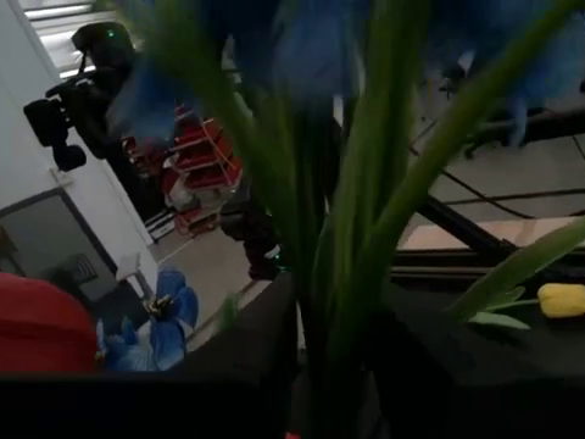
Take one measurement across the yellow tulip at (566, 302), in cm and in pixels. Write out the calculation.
Real size ≈ 3.2 cm
Edge pixels: (566, 284), (566, 316)
Size in pixels = 316 − 284 = 32 px
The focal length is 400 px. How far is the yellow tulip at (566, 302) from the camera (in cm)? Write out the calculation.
Distance = focal length × real size ÷ size in pixels = 400 × 3.2 ÷ 32 = 40.0 cm
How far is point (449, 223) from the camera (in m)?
0.480
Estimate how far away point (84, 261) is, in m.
1.813
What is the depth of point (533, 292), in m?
0.437
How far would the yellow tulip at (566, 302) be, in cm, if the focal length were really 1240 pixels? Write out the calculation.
Distance = focal length × real size ÷ size in pixels = 1240 × 3.2 ÷ 32 = 124.0 cm
